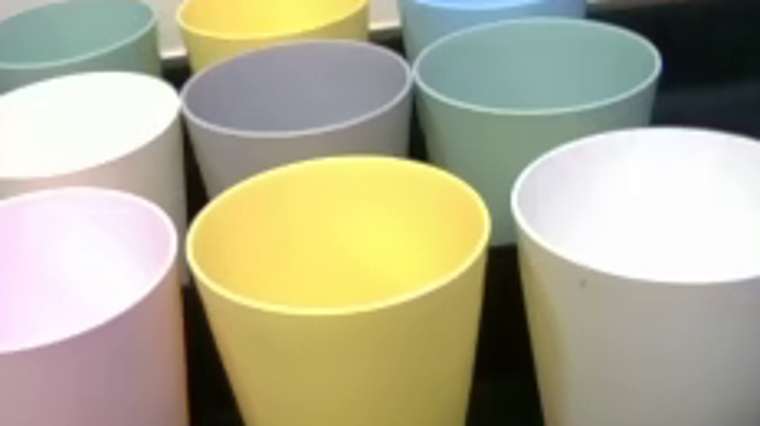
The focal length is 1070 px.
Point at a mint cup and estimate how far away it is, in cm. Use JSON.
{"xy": [532, 83], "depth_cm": 35.8}
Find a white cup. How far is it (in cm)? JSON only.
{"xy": [676, 217], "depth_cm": 28.6}
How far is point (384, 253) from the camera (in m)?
0.292
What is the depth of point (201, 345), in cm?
31.4
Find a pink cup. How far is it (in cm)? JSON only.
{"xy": [31, 296], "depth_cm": 30.1}
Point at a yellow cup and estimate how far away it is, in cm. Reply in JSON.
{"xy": [335, 247], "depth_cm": 29.7}
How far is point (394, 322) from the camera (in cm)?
24.0
